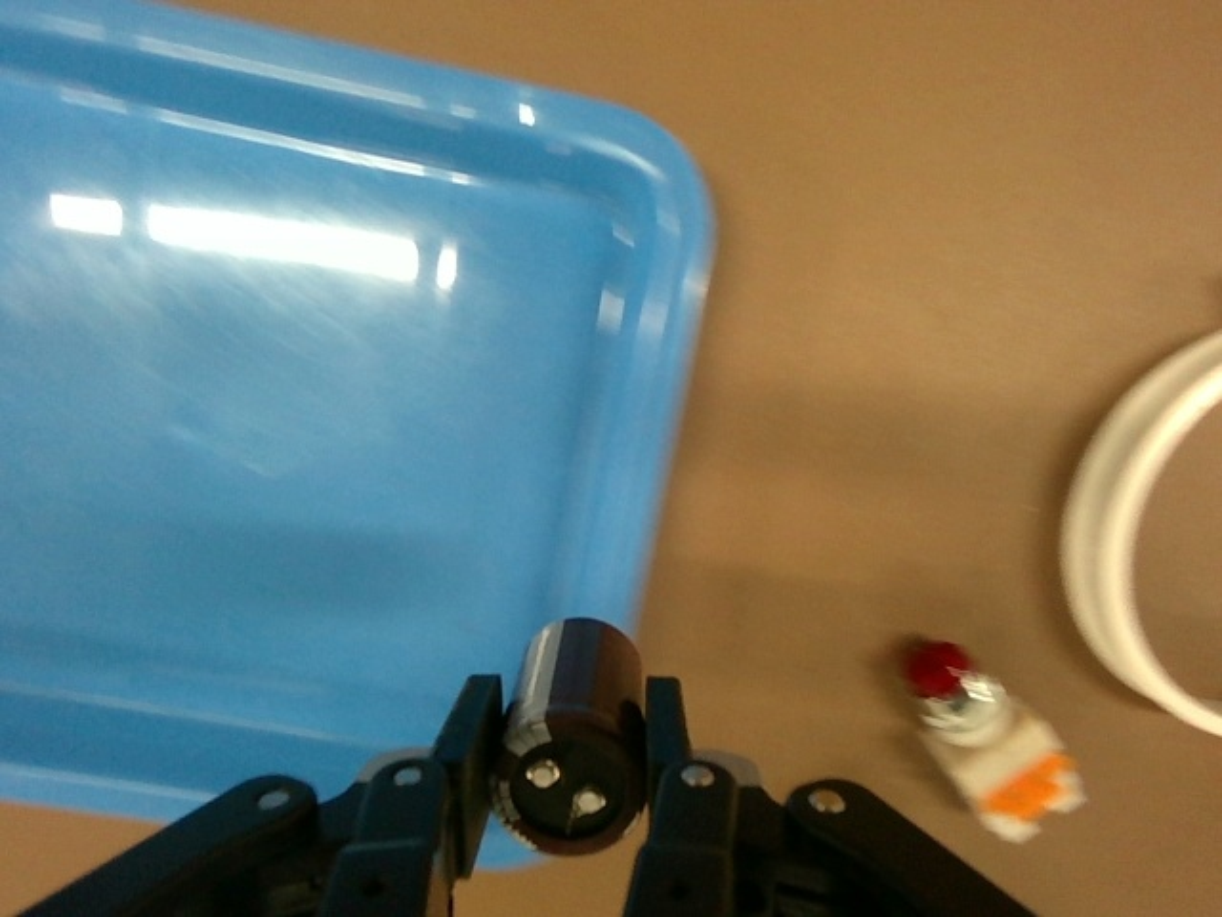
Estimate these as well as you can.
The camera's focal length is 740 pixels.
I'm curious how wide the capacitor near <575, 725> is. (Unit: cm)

2.6 cm.

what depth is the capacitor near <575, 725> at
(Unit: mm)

131 mm.

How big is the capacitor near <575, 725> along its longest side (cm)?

4.8 cm.

